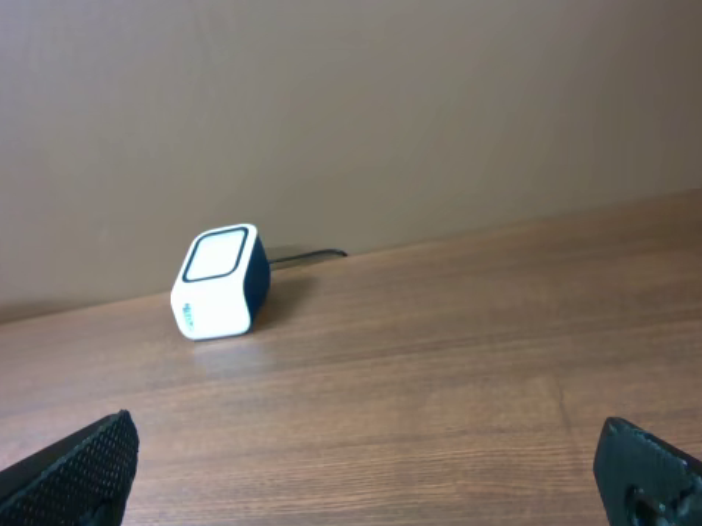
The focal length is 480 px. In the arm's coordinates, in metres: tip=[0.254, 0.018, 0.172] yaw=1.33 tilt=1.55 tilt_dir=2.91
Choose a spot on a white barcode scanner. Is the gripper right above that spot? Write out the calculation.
White barcode scanner: pixel (221, 285)
Spot straight below the gripper: below the picture
Gap right in the picture ~ -0.196 m
Gap up in the picture ~ 0.378 m
Picture right, in the arm's axes = (cos(yaw), sin(yaw)) = (cos(1.33), sin(1.33)) = (0.238, 0.971)
Picture up, in the arm's axes = (-sin(yaw), cos(yaw)) = (-0.971, 0.238)
Move = gap right * picture right + gap up * picture up = -0.196 * (0.238, 0.971) + 0.378 * (-0.971, 0.238) = (-0.414, -0.100) m
Target = tip + move = (0.254, 0.018) + (-0.414, -0.100) = (-0.160, -0.082) m
Length of the move = sqrt((-0.414)**2 + (-0.100)**2) = 0.426 m
Lined up (within 0.02 m)? 0.426 >= 0.02, so no
